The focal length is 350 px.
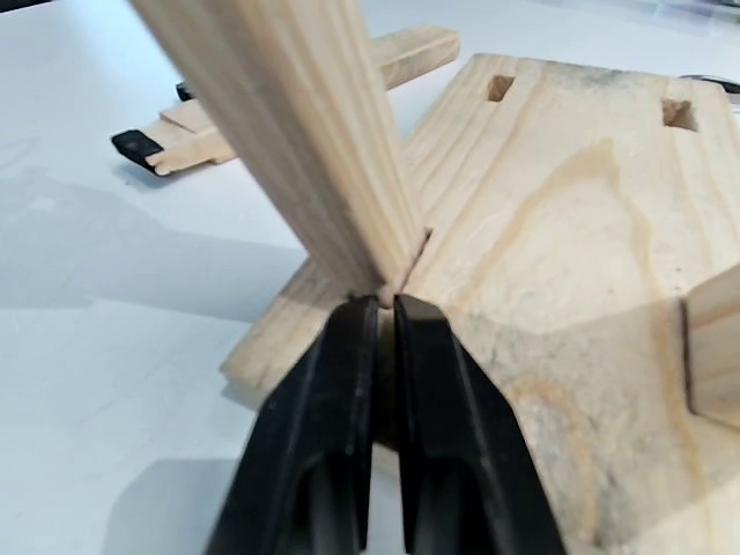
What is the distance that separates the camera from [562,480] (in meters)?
0.074

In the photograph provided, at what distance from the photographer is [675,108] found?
0.527 feet

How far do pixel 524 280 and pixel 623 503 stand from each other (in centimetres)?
5.8

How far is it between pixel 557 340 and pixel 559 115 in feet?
0.377

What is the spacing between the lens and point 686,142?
0.141 metres

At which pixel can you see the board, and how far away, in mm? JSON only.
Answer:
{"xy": [555, 208], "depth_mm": 121}

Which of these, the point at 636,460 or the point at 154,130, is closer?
the point at 636,460

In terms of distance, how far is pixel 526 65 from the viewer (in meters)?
0.182

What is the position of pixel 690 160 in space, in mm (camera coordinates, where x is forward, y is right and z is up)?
(134, 121, 52)

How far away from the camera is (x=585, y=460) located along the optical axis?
0.076 m

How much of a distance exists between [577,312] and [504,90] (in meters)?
0.137

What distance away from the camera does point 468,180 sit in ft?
0.432

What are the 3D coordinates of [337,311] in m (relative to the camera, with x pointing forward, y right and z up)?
(0.082, -0.009, -0.004)

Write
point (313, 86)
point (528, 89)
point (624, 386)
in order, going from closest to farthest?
point (313, 86), point (624, 386), point (528, 89)

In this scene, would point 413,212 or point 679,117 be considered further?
point 679,117

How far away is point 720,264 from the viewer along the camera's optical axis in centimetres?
10.4

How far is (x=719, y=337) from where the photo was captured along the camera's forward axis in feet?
0.260

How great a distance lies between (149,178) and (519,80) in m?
0.207
